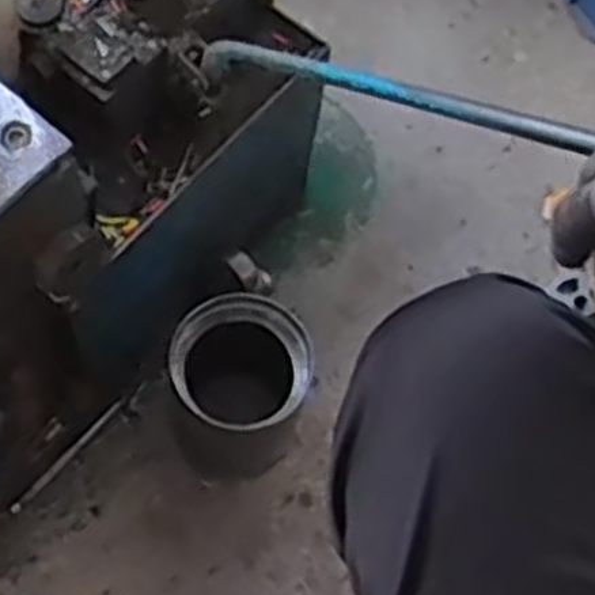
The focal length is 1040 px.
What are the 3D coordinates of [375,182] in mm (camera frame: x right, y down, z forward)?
(85, -127, 1162)

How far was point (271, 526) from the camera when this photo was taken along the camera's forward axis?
999 millimetres

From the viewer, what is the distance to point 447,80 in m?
1.267

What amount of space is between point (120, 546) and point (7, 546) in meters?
0.106

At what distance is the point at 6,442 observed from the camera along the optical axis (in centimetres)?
97.1

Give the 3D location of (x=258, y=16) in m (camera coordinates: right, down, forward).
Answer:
(-0.034, -0.242, 0.892)

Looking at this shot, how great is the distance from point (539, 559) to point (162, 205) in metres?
0.436

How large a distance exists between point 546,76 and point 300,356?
0.572m

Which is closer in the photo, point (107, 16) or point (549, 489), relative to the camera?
point (549, 489)

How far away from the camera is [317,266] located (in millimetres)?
1119

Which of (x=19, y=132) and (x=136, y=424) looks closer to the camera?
(x=19, y=132)

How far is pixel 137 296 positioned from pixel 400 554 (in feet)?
1.340

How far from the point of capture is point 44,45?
0.762m

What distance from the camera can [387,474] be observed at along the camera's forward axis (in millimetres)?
570

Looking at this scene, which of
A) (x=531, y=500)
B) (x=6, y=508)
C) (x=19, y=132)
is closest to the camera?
(x=531, y=500)

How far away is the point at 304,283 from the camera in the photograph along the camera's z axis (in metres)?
1.112

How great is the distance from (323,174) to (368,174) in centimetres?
5.0

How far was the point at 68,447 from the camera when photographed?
39.60 inches

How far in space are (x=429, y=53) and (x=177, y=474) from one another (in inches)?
23.55

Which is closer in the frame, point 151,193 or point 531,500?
point 531,500

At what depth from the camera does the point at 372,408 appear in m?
0.577

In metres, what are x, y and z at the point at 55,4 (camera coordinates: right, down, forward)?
(-0.186, -0.225, 0.780)

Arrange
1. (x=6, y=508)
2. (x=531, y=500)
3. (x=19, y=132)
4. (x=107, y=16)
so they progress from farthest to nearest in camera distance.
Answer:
1. (x=6, y=508)
2. (x=107, y=16)
3. (x=19, y=132)
4. (x=531, y=500)
